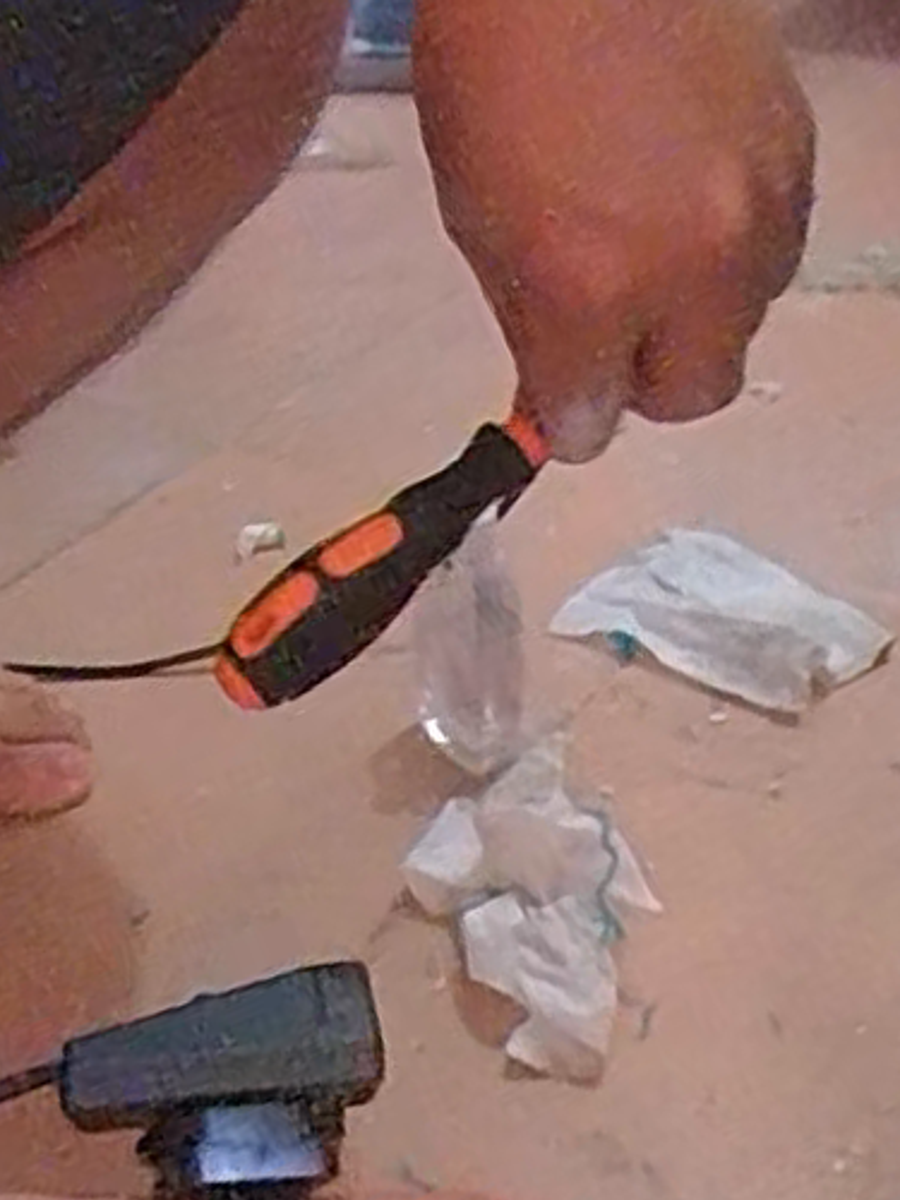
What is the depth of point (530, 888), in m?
0.50
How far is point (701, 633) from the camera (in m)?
0.69
